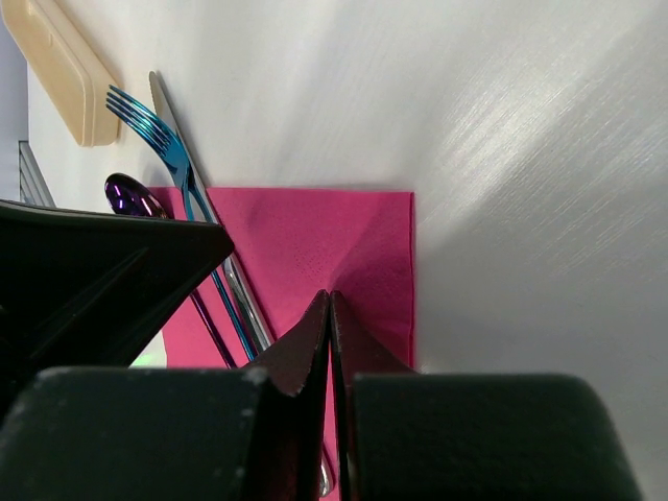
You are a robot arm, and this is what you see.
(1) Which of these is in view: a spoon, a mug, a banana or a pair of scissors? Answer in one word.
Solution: Spoon
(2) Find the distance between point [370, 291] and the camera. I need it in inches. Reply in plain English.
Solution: Roughly 5.4 inches from the viewpoint.
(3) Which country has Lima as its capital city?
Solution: Peru
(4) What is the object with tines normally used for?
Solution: Picking up and eating food
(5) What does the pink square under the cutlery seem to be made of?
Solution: It seems to be made of fabric.
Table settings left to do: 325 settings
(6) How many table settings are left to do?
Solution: There are 325 table settings left to do.
